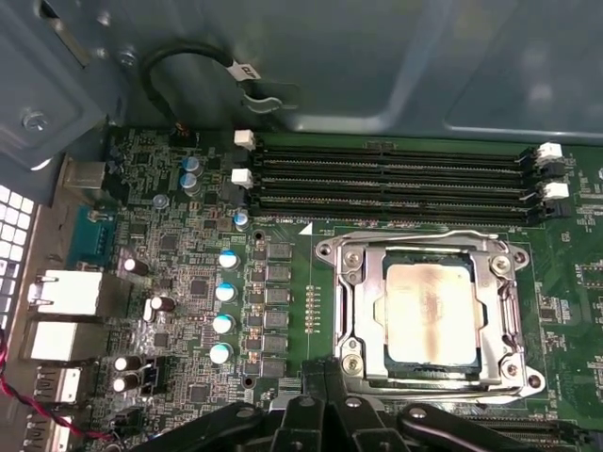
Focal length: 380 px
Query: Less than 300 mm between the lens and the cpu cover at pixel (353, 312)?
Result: yes
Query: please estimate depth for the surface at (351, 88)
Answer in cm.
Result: 16.7
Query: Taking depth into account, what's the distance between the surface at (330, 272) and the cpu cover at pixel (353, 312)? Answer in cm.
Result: 2.1
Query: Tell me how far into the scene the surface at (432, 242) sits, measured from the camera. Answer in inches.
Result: 7.0
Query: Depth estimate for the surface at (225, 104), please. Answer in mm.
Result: 177
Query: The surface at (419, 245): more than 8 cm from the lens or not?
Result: yes
